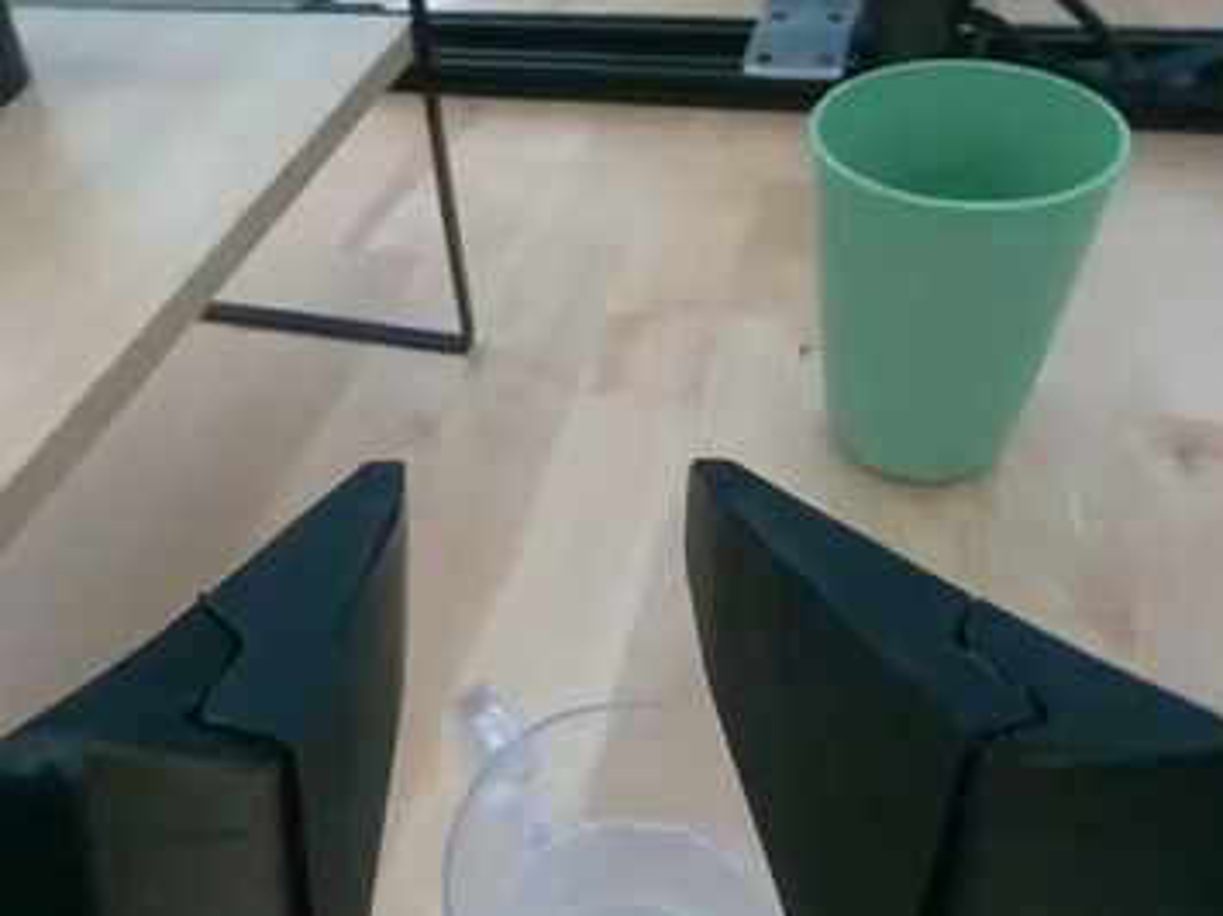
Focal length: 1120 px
Operator: Because of the green cup, which side of the frame is the risky lane, left or right? Format: JSON
Robot: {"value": "right"}
Operator: Hooking the green cup and towing it leftward across the picture would take it which way, toward the centre or away from the centre? Format: JSON
Robot: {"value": "toward the centre"}
